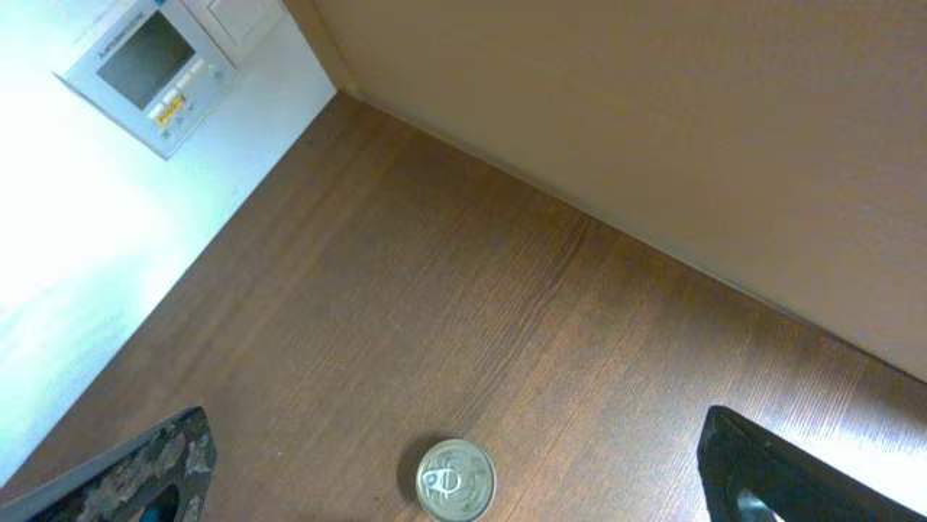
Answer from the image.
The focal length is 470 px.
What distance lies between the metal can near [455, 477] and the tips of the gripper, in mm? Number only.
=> 389
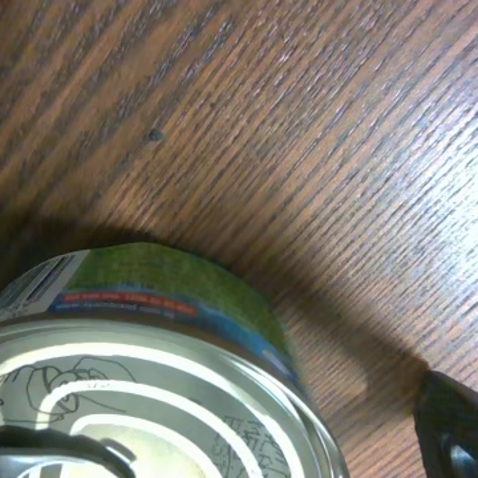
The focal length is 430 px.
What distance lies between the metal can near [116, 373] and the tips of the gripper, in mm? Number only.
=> 38
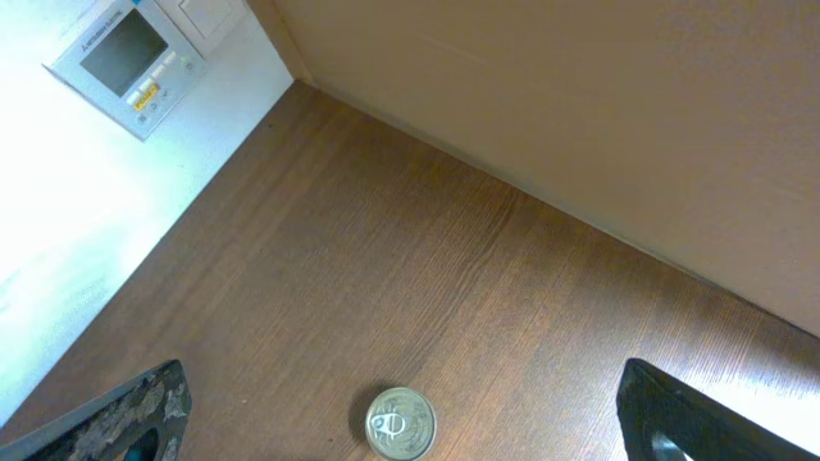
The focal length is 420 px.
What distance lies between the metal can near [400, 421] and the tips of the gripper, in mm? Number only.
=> 389
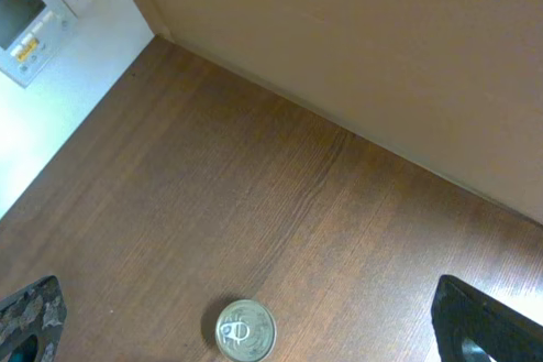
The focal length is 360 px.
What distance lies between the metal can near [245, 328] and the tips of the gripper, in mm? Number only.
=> 389
